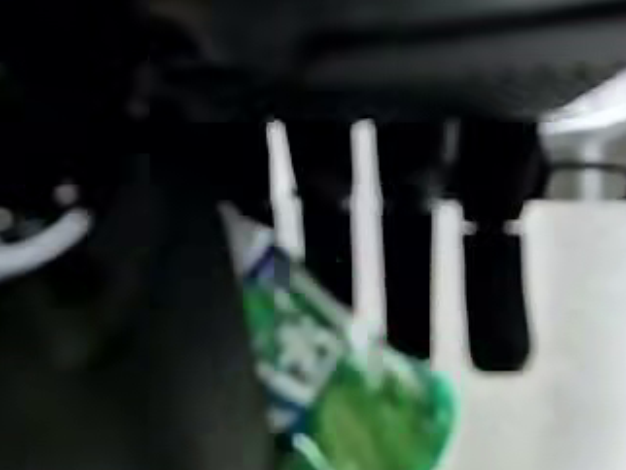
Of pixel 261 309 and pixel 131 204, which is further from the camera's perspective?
pixel 261 309

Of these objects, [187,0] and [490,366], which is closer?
[187,0]

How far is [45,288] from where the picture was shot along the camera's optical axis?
0.250 feet

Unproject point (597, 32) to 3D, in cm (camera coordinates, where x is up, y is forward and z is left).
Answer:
(2.1, 5.8, -3.0)

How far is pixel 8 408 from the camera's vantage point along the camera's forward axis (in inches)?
3.27

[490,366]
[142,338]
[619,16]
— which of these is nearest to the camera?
[619,16]

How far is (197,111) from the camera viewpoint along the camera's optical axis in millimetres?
74

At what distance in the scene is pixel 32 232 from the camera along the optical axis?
7.6cm

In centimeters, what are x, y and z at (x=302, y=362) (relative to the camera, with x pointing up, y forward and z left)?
(-2.8, 12.9, 0.2)

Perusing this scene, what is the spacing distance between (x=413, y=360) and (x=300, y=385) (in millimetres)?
30

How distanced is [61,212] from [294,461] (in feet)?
0.268

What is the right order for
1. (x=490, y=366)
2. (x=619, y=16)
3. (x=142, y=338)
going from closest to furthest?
(x=619, y=16), (x=142, y=338), (x=490, y=366)

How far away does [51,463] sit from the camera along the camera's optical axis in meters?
0.088

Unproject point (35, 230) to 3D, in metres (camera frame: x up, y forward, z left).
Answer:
(0.001, 0.076, 0.033)

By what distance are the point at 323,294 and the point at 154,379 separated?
56 millimetres

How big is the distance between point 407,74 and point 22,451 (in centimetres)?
7.3

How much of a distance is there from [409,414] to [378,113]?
0.293 ft

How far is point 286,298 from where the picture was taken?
12.7 centimetres

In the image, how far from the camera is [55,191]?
0.243ft

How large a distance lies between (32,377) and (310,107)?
5.0 centimetres

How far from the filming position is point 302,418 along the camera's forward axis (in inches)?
5.15

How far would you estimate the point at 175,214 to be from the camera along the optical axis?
0.080 m
